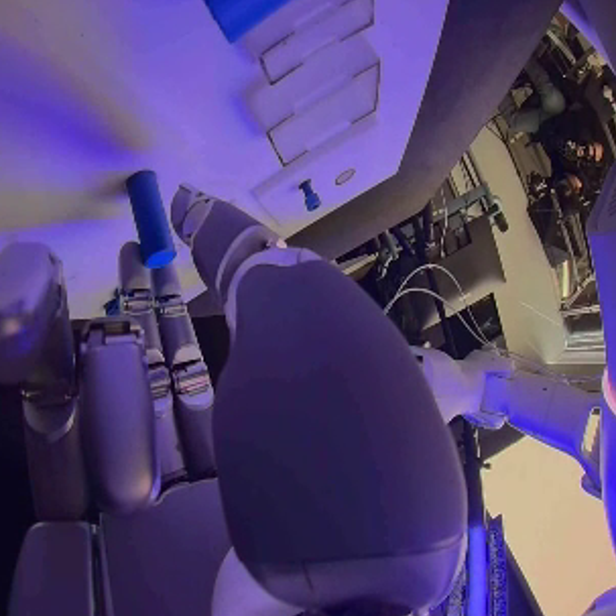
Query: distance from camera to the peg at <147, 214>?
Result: Roughly 10.9 centimeters
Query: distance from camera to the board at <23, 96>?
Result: Roughly 4.9 centimeters
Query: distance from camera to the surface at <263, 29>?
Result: Roughly 9.1 centimeters
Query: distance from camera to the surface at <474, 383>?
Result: Roughly 44.7 centimeters
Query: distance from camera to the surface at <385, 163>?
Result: Roughly 30.2 centimeters
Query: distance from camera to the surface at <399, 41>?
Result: Roughly 13.8 centimeters
